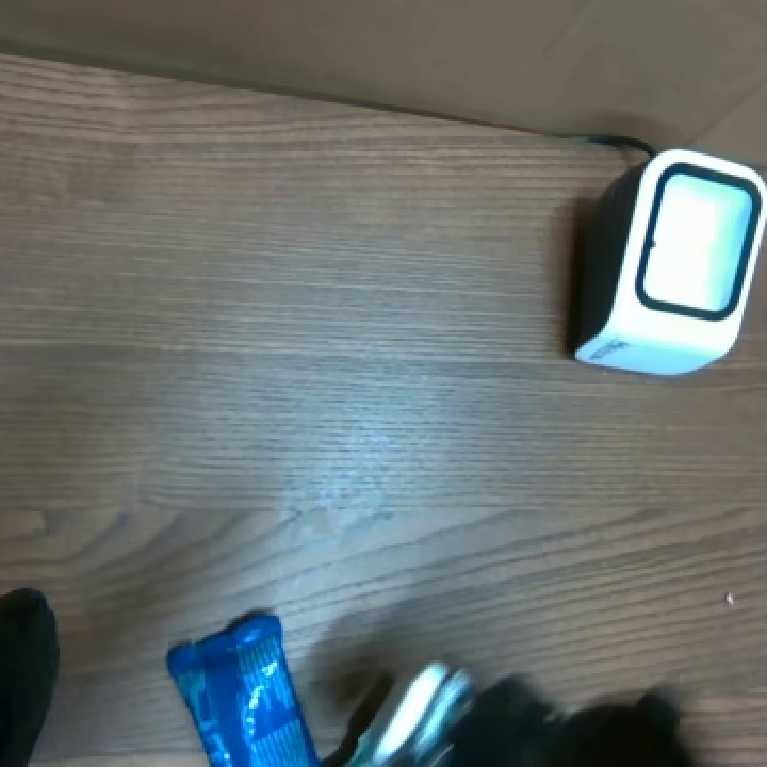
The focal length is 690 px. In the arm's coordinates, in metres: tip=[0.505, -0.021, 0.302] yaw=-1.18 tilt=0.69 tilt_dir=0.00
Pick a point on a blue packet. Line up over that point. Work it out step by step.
Blue packet: at (229, 670)
Spot straight below the gripper: (243, 537)
Gap right in the picture ≈ -0.005 m
Gap up in the picture ≈ -0.067 m
Picture right, in the arm's axes = (cos(yaw), sin(yaw)) = (cos(-1.18), sin(-1.18)) = (0.381, -0.925)
Picture up, in the arm's axes = (-sin(yaw), cos(yaw)) = (0.925, 0.381)
Move = gap right × picture right + gap up × picture up = -0.005 × (0.381, -0.925) + (-0.067) × (0.925, 0.381) = (-0.064, -0.021) m
Goal = tip + move = (0.505, -0.021) + (-0.064, -0.021) = (0.441, -0.042) m
Distance to move = √((-0.064)² + (-0.021)²) = 0.067 m
Already lined up (within 0.02 m)? 0.067 ≥ 0.02, so no
